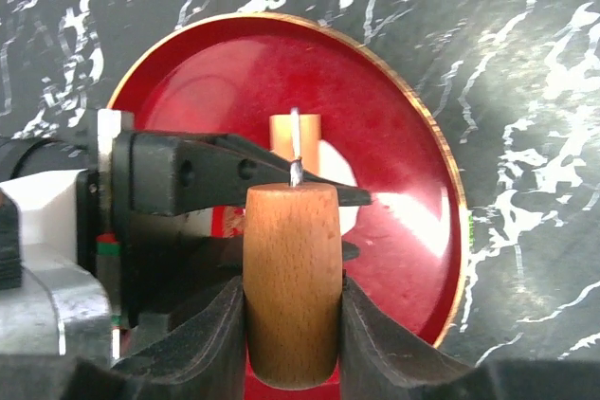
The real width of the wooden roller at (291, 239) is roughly 29 mm.
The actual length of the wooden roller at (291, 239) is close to 59 mm.
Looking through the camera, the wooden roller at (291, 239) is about 116 mm away.
